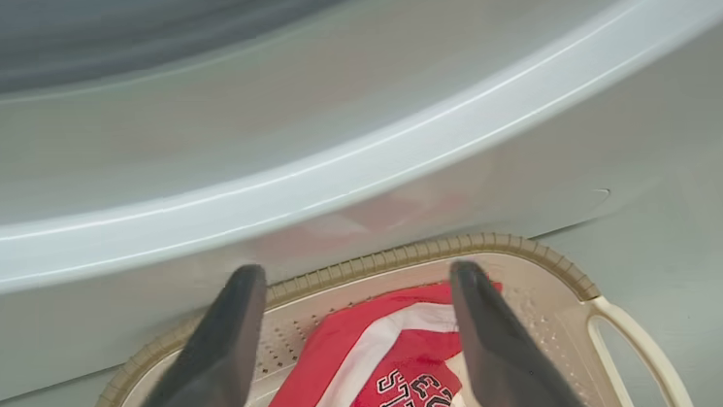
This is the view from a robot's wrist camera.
Prompt: What's the depth of the white washing machine @ (311,106) in this frame, in inches? No need to be exact.
Response: 7

Prompt: Between the surface at (391,12) and the surface at (62,49), what's closest to the camera?
Response: surface at (62,49)

Prompt: Of the surface at (373,31) and the cream perforated basket @ (553,265), which lies nearer to the camera?
Response: surface at (373,31)

Prompt: What's the depth of the surface at (134,191) in this frame, in inches? No need to be exact.
Response: 7

Prompt: Could you estimate how far the surface at (562,41) is from the camera, in inches? No need to be exact.
Response: 6

Prompt: distance from camera to the surface at (305,133), in inches? No need to be exact.
Response: 7

Prompt: How far off is the surface at (96,189) from whoever took this picture, in inches? No need to be exact.
Response: 7

